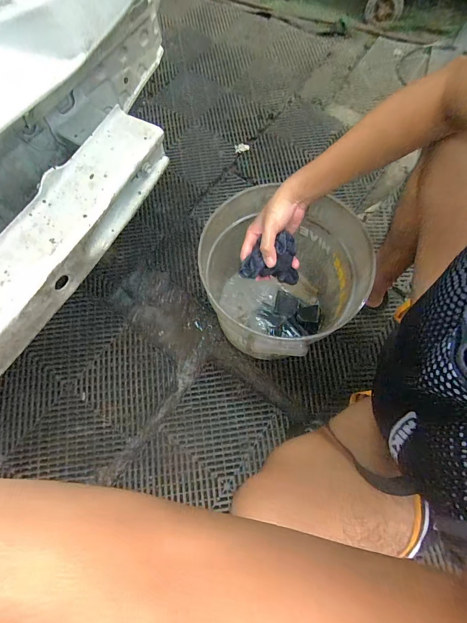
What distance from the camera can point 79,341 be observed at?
798 millimetres

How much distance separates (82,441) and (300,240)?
2.258ft

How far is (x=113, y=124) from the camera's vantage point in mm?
434

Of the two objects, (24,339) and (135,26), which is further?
(135,26)

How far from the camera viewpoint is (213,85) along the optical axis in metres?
1.10

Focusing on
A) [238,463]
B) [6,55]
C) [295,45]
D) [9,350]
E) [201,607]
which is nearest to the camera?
[201,607]

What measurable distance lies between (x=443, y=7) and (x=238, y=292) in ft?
4.16

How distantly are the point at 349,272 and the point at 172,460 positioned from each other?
56.9cm

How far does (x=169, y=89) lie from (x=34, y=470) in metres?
1.20

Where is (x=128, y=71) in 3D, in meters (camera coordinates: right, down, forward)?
(-0.168, -0.385, 0.502)

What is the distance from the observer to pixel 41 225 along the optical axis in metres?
0.39

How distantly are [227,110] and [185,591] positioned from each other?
1.24m

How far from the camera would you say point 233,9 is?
1228 millimetres

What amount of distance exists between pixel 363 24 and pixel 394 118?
1149 millimetres

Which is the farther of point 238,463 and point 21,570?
point 238,463

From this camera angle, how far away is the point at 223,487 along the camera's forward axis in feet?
2.30

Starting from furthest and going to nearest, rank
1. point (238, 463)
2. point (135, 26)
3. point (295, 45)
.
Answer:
point (295, 45) > point (238, 463) > point (135, 26)

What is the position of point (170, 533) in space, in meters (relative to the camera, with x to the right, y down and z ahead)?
(-0.043, 0.153, 0.221)

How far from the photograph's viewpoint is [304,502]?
0.38 meters

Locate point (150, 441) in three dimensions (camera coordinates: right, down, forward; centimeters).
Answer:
(-19.1, 30.1, 73.8)

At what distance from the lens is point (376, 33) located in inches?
44.75

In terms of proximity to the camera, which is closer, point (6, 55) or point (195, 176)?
point (6, 55)

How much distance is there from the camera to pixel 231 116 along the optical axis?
1.07 meters
